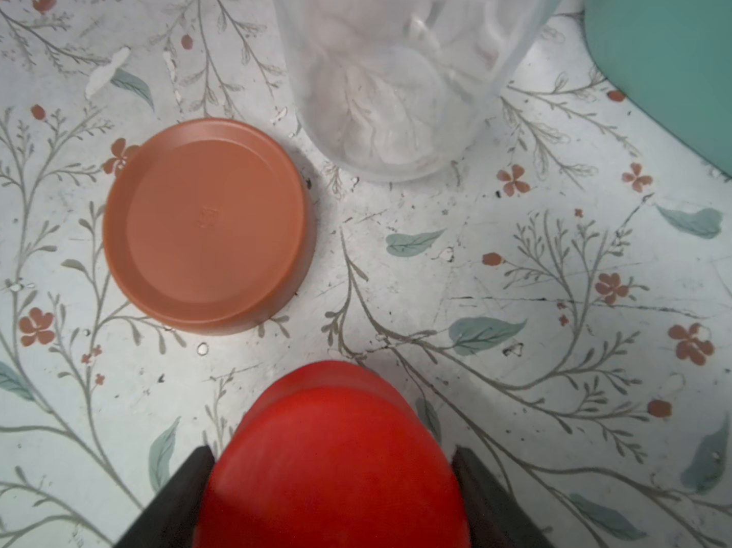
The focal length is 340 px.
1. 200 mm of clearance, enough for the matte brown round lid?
yes
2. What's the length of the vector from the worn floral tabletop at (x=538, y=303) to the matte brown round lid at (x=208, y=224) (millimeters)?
139
